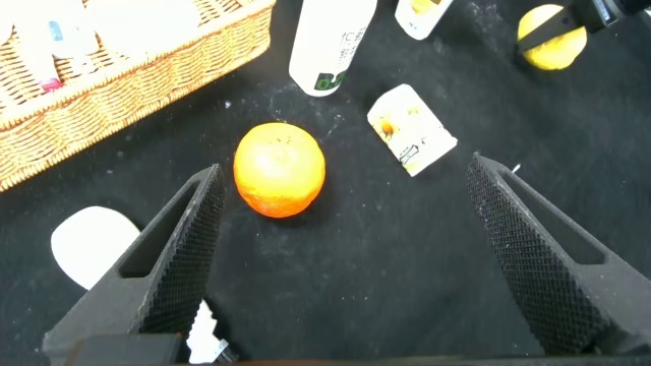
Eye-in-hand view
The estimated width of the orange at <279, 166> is 0.07 metres.
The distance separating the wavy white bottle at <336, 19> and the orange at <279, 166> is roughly 0.13 metres.
